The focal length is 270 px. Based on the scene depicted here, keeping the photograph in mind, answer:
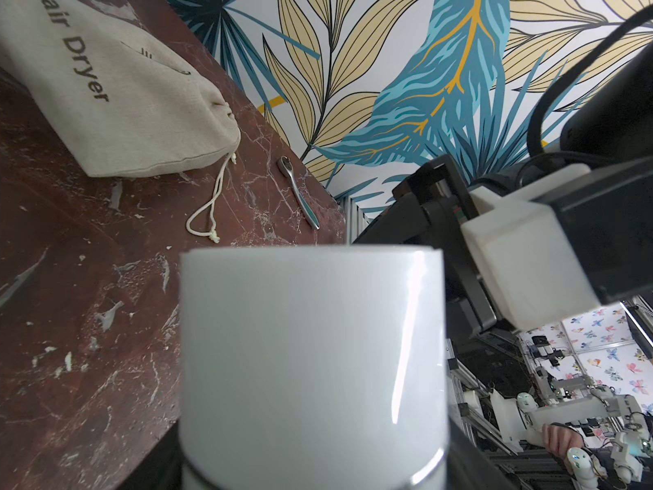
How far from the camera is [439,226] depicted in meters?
0.153

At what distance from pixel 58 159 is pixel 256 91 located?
44.7cm

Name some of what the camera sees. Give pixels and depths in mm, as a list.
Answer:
- white hair dryer (310, 360): 53 mm

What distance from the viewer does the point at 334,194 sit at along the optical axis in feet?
2.504

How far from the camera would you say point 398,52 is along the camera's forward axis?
1.742ft

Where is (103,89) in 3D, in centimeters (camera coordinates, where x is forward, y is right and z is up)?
(22.9, -19.5, 12.7)

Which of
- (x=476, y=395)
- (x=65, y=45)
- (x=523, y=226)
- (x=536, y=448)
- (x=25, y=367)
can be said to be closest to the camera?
(x=523, y=226)

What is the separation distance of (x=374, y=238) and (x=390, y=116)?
1.752 ft

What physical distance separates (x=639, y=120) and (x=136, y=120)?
13.44 inches

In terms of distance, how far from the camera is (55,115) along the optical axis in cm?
18.9

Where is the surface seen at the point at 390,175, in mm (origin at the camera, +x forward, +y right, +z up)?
(712, 162, 167)

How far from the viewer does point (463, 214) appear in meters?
0.154

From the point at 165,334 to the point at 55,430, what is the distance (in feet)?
0.297

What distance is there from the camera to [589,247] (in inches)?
2.99

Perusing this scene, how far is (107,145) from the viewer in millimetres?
201

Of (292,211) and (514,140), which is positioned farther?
(514,140)

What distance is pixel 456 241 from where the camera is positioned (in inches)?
5.98

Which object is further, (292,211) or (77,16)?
(292,211)
